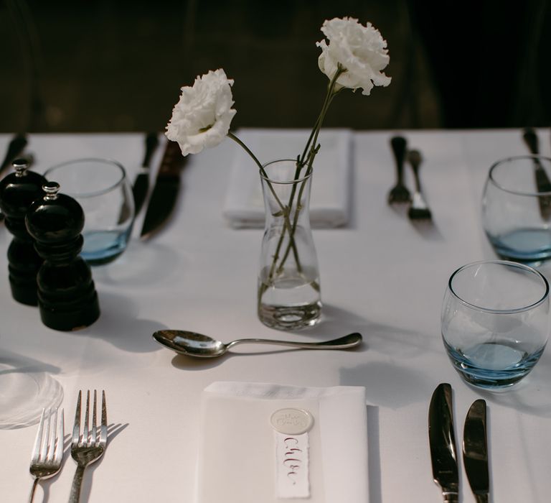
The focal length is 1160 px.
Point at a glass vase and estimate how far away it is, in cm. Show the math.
Location: (288, 250)
Edge pixels: (285, 159), (290, 329)
Size in pixels = √((290 - 285)² + (329 - 159)²) = 170 px
Real size ≈ 14.6 cm
Depth = focal length × real size / size in pixels = 1160 × 14.6 / 170 = 99.6 cm
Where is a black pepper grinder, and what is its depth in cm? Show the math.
Location: (61, 262)
Edge pixels: (48, 182), (72, 328)
Size in pixels = √((72 - 48)² + (328 - 182)²) = 148 px
Real size ≈ 12.8 cm
Depth = focal length × real size / size in pixels = 1160 × 12.8 / 148 = 100.3 cm
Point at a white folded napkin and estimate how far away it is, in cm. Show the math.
Location: (290, 148)
Edge pixels: (229, 181), (350, 169)
Size in pixels = √((350 - 229)² + (181 - 169)²) = 122 px
Real size ≈ 12.8 cm
Depth = focal length × real size / size in pixels = 1160 × 12.8 / 122 = 121.7 cm
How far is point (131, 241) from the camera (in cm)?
115.7
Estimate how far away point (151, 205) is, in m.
1.192
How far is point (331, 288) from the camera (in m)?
1.072
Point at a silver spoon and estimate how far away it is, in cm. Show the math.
Location: (220, 348)
Edge pixels: (153, 337), (361, 341)
Size in pixels = √((361 - 153)² + (341 - 337)²) = 208 px
Real size ≈ 17.6 cm
Depth = focal length × real size / size in pixels = 1160 × 17.6 / 208 = 98.2 cm
